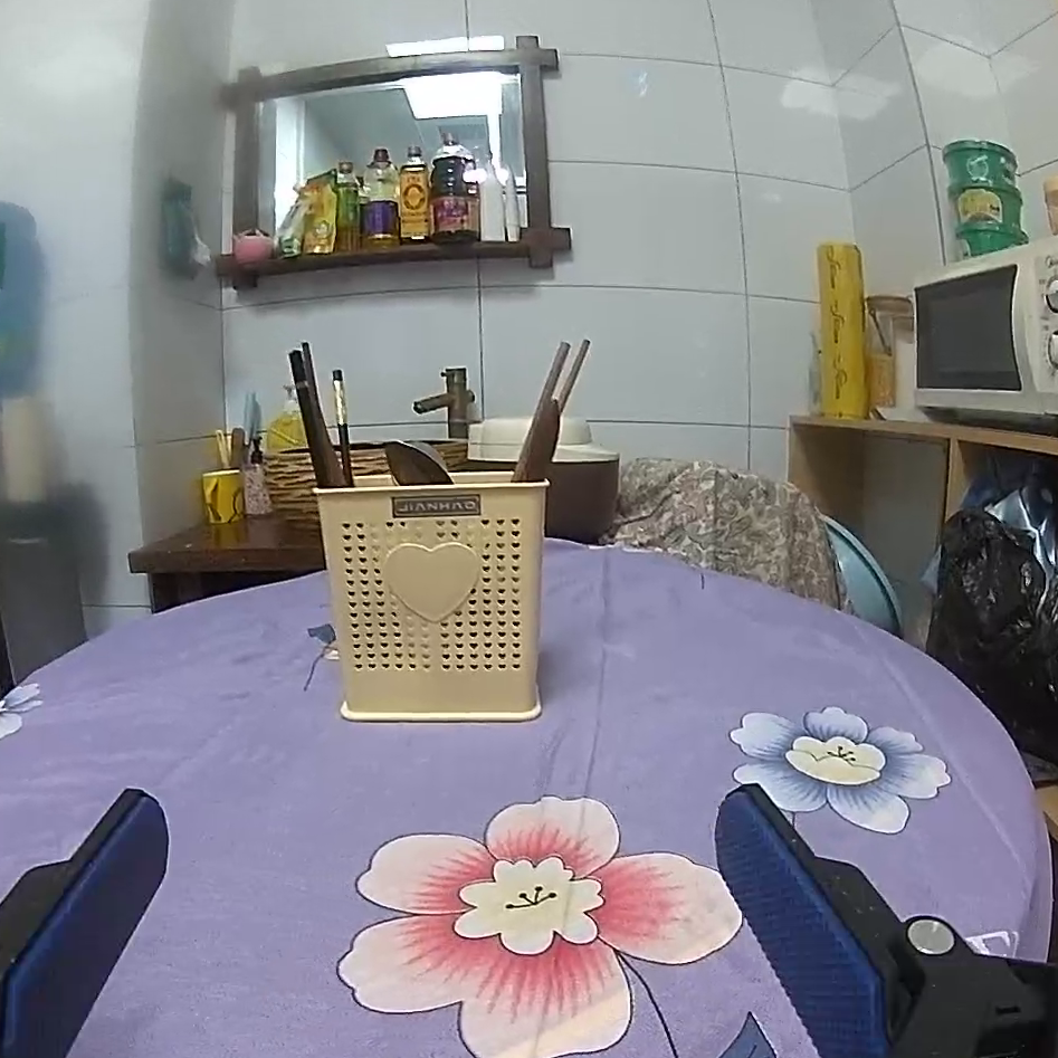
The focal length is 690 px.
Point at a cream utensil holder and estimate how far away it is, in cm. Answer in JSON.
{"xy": [440, 609], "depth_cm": 43.0}
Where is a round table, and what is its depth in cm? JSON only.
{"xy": [865, 637], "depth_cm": 53.4}
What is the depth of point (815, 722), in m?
0.407
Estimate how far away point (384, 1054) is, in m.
0.196
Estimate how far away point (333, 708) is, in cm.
47.6
